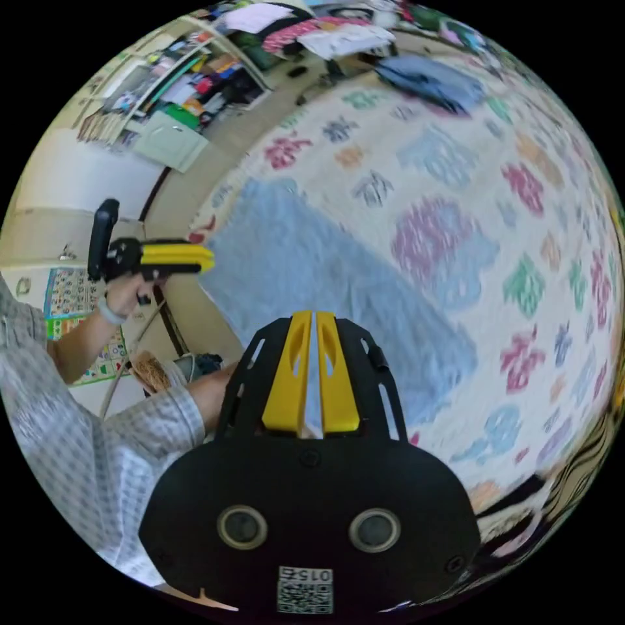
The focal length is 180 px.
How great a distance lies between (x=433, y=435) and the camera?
26.5cm

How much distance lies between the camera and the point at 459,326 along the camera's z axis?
254 millimetres

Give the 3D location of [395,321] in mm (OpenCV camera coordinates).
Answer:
(138, 7, 292)

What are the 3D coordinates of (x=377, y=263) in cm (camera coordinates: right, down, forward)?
(11.3, -9.6, 30.4)

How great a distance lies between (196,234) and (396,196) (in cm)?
47.2

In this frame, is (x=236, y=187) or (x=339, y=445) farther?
(x=236, y=187)

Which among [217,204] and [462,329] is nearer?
[462,329]

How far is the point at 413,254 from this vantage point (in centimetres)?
28.0

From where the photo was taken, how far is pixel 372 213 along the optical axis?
0.30 m

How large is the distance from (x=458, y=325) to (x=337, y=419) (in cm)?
30.7

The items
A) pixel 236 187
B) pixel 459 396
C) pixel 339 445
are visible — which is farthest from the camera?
pixel 236 187

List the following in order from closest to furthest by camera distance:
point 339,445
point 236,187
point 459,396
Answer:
point 339,445 → point 459,396 → point 236,187

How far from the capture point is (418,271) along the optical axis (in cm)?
27.8

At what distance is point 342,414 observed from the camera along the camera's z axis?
0.06 m

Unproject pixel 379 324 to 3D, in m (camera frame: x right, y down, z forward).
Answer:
(0.112, 0.011, 0.303)

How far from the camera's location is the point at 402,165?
272mm

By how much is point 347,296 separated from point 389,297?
74mm

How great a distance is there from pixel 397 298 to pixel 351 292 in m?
0.08

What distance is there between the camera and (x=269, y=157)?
31.4 cm

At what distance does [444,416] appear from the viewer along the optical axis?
260 millimetres

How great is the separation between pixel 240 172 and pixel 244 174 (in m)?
0.02

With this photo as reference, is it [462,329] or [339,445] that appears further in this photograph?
[462,329]

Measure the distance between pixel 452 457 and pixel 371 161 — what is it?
65.0cm
